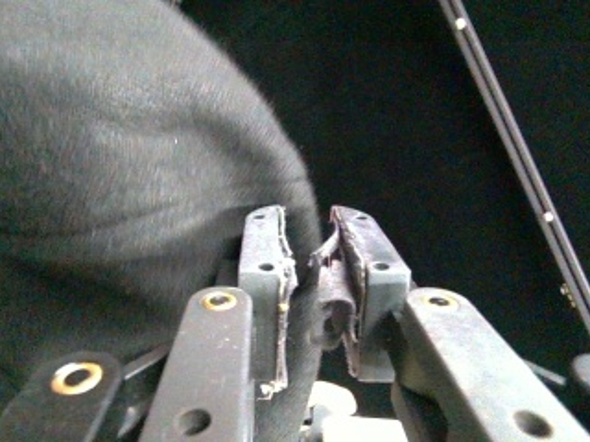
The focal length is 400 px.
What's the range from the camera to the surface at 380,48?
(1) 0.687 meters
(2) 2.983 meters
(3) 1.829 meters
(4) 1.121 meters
4
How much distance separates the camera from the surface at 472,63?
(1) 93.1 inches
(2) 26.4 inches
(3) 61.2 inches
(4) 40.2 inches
4
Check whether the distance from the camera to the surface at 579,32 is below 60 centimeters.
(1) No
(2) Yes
1
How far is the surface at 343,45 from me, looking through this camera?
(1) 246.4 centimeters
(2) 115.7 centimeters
2
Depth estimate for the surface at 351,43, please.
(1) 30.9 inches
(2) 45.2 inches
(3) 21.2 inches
2
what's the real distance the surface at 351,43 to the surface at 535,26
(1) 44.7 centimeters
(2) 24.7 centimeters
1
